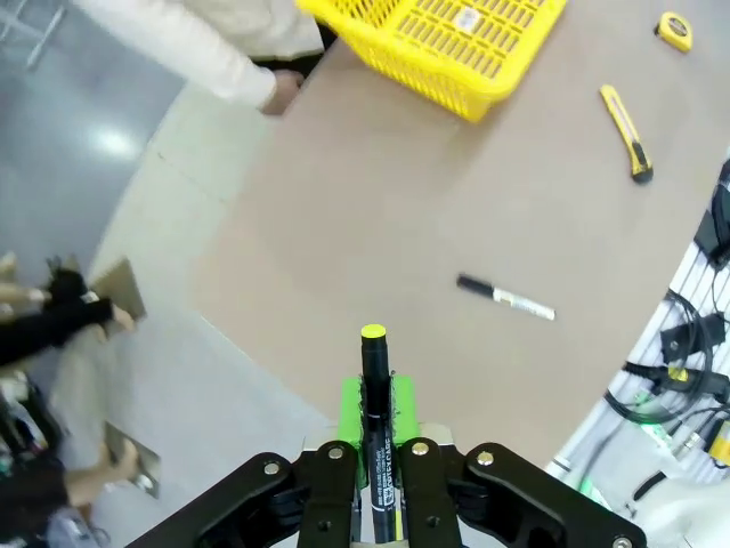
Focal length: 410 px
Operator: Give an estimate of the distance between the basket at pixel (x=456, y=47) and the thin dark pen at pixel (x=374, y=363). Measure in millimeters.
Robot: 529 mm
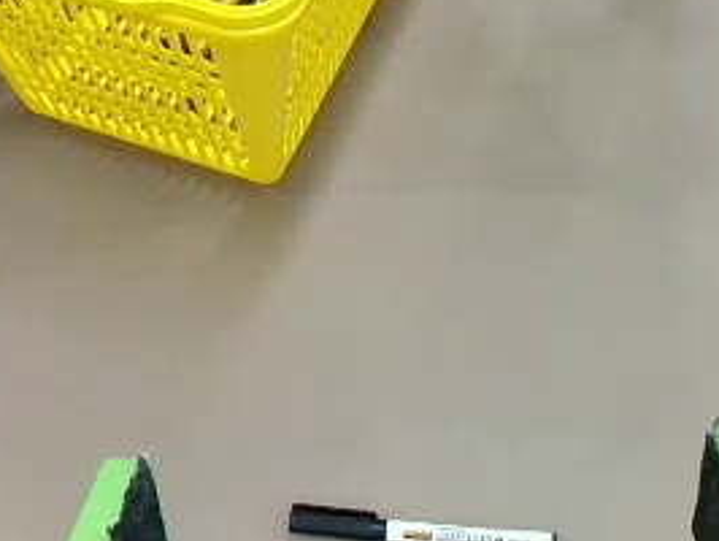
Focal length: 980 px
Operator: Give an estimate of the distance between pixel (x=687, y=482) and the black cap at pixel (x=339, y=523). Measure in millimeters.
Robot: 190 mm
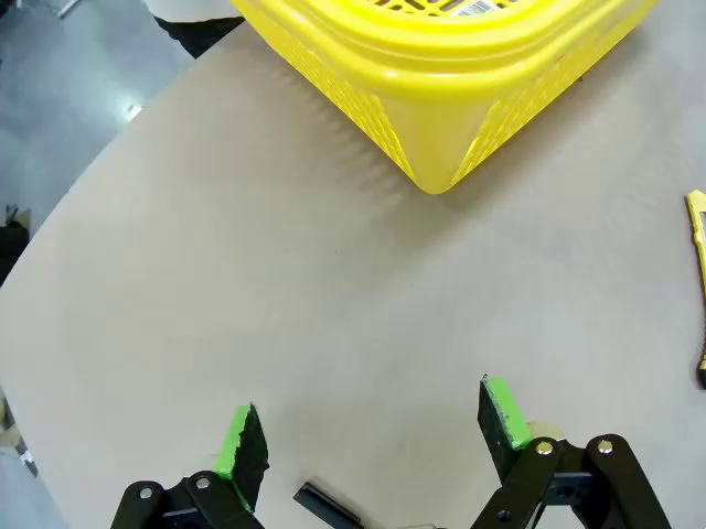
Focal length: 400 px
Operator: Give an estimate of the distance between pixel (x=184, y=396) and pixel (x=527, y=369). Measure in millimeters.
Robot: 233 mm
